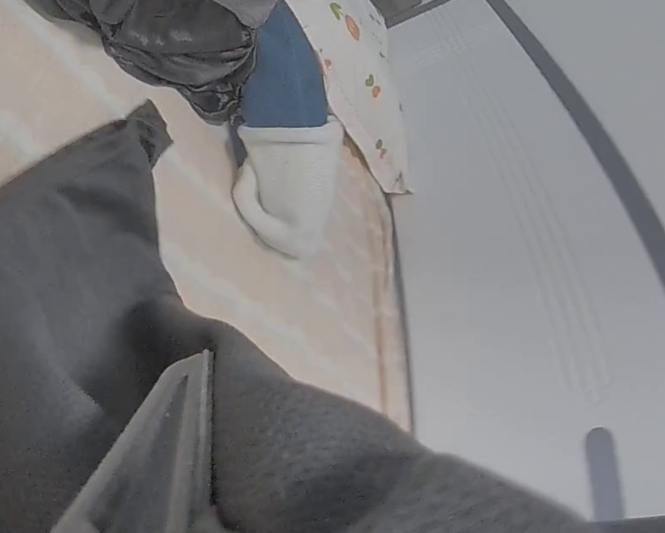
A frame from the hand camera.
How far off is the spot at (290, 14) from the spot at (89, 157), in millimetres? 273
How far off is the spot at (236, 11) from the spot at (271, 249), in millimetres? 228
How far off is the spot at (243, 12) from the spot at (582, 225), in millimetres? 629
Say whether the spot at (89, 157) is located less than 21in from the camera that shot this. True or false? True.
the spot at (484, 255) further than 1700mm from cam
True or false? False.
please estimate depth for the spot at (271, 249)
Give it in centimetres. 44.0
